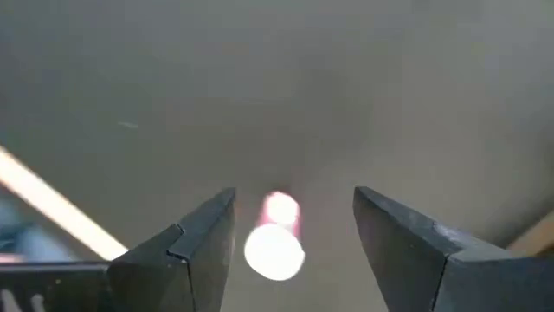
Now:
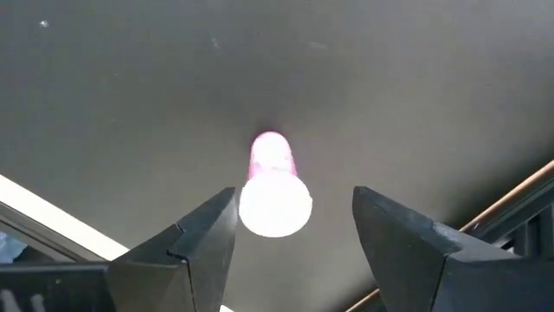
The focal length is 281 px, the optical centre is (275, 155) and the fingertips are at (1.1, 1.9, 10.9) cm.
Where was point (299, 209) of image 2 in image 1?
[293, 259]
